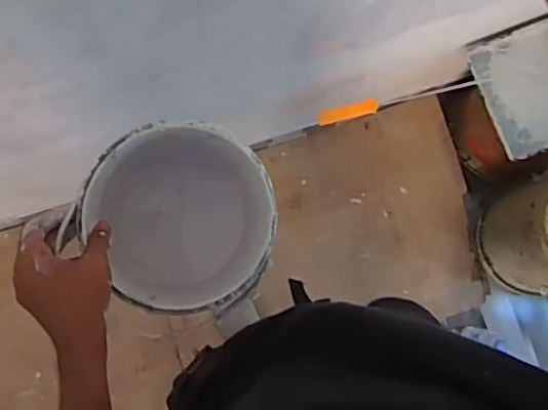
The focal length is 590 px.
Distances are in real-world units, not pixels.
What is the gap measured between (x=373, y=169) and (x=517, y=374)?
1.517 m

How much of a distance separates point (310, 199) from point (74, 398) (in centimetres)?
135.8

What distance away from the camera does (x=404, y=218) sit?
5.939 feet

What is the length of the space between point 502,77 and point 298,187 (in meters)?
0.661

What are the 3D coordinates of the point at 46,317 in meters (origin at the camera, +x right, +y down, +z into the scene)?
(-0.193, 0.096, 0.500)

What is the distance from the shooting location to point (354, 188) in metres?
1.821

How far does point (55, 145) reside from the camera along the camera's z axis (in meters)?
1.193

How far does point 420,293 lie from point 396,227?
220 mm

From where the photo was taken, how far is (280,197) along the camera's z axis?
70.63 inches

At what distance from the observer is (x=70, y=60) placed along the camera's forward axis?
84.4 cm

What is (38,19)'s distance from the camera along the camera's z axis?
0.715 m

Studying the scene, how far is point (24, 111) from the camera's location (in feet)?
3.265

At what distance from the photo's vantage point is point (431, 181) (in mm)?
1794

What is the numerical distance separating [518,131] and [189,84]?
2.652 ft

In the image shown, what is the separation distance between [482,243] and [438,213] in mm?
155

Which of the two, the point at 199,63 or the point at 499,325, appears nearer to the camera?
the point at 199,63

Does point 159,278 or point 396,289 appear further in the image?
point 396,289

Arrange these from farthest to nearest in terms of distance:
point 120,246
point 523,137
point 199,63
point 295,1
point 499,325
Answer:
point 499,325
point 523,137
point 199,63
point 295,1
point 120,246

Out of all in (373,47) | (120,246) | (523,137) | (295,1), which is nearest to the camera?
(120,246)

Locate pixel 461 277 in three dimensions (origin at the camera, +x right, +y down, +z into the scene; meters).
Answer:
(0.572, 0.221, 1.796)

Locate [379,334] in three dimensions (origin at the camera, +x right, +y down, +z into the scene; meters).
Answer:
(0.077, 0.095, 0.432)

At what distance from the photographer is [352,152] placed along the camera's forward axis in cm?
181.0

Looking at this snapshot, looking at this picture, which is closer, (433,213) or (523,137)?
(523,137)
